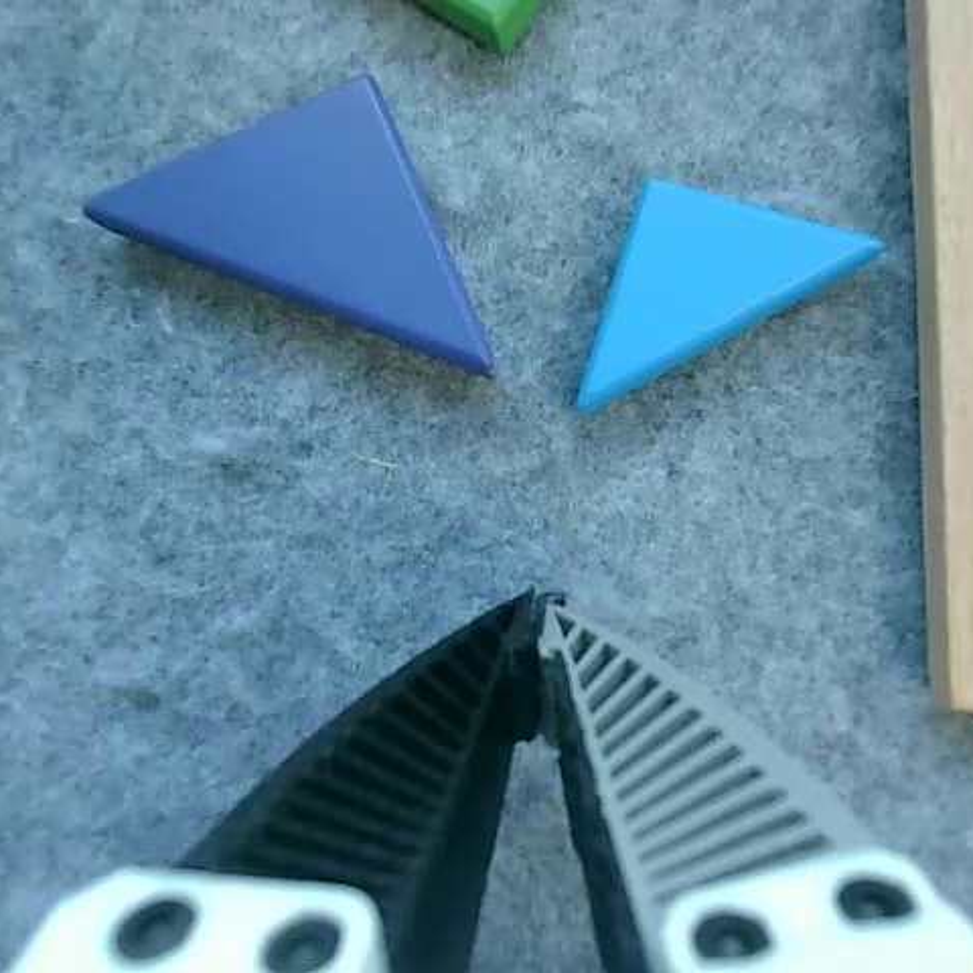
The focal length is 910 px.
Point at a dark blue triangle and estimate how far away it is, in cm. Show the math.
Pixel: (305, 203)
Opposite edges: (286, 294), (370, 79)
Size in the image = √((370 − 286)² + (294 − 79)²) = 231 px
True size ≈ 3.3 cm
Depth = focal length × true size ÷ size in the image = 910 × 3.3 ÷ 231 = 13.0 cm
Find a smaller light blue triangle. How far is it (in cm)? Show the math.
Pixel: (710, 264)
Opposite edges: (650, 180), (733, 334)
Size in the image = √((733 − 650)² + (334 − 180)²) = 175 px
True size ≈ 2.4 cm
Depth = focal length × true size ÷ size in the image = 910 × 2.4 ÷ 175 = 12.5 cm
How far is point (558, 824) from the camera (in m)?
0.129
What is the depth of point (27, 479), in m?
0.140
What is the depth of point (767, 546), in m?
0.131
